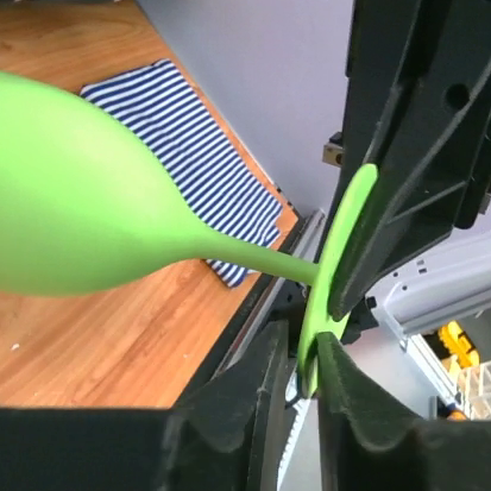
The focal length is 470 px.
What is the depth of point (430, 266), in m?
0.510
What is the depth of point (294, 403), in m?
0.573
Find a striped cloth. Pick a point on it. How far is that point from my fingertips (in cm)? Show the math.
Where the fingertips would meet: pixel (299, 334), depth ≈ 14.9 cm
Striped cloth: pixel (150, 99), depth ≈ 58.5 cm
Ahead = object depth - fingertip depth = 58.5 - 14.9 = 43.6 cm
Right of the fingertips ≈ -19.2 cm
Down from the fingertips ≈ -24.3 cm
Distance = sqrt(ahead^2 + right^2 + down^2) = sqrt(43.6^2 + (-19.2)^2 + (-24.3)^2) = 53.5 cm
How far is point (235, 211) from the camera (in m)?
0.634
